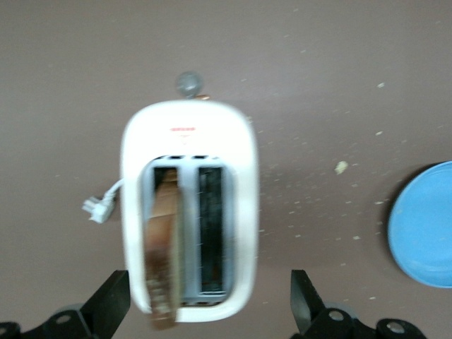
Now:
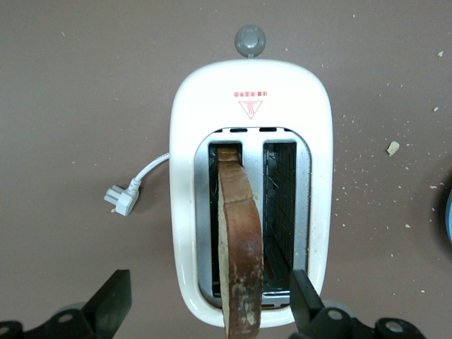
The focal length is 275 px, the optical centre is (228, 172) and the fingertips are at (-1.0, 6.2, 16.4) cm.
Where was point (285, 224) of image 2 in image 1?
[217, 235]
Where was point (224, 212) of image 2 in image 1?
[148, 224]
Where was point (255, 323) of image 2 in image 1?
[168, 311]
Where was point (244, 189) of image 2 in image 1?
[169, 206]
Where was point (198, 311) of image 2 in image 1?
[144, 305]
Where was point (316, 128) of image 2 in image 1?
[238, 157]
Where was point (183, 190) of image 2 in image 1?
[131, 205]
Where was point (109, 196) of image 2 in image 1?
[86, 206]
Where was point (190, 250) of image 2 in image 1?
[138, 254]
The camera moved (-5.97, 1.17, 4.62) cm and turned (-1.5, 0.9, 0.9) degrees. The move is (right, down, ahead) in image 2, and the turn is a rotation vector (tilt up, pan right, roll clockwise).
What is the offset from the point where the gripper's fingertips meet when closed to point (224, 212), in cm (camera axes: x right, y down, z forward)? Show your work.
Match in image 1: (148, 224)
Lens distortion: small
Without the rotation = (148, 224) rotated by (1.5, -0.9, -0.9) degrees = (144, 218)
Disparity in x = 144 - 224 = -80 px
Pixels from centre = 144 - 228 = -84 px
Depth = (focal length * move right - pixels from centre * move ahead) / disparity = (275 * (-5.97) - (-84) * 4.62) / (-80) = (-1641.75 - (-388.08)) / (-80) = -1253.67 / (-80) = 15.7 cm
Right of the camera = (x - centre x) * depth / focal length = (224 - 228) * 15.7 / 275 = -0.2 cm
Down from the camera = (y - centre y) * depth / focal length = (212 - 172) * 15.7 / 275 = 2.3 cm
From the fingertips = (right, down, depth) - fingertips = (-0.2, 2.3, 15.7) - (-1.0, 6.2, 16.4) = (0.8, -3.9, -0.7) cm
Between the fingers? no
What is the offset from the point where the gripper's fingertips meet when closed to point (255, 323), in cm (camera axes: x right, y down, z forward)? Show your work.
Match in image 1: (168, 311)
Lens distortion: small
Without the rotation = (168, 311) rotated by (1.5, -0.9, -0.9) degrees = (166, 303)
Disparity in x = 166 - 255 = -89 px
Pixels from centre = 166 - 228 = -62 px
Depth = (focal length * move right - pixels from centre * move ahead) / disparity = (275 * (-5.97) - (-62) * 4.62) / (-89) = (-1641.75 - (-286.44)) / (-89) = -1355.31 / (-89) = 15.2 cm
Right of the camera = (x - centre x) * depth / focal length = (255 - 228) * 15.2 / 275 = 1.5 cm
Down from the camera = (y - centre y) * depth / focal length = (323 - 172) * 15.2 / 275 = 8.3 cm
From the fingertips = (right, down, depth) - fingertips = (1.5, 8.3, 15.2) - (-1.0, 6.2, 16.4) = (2.5, 2.1, -1.2) cm
Between the fingers? no
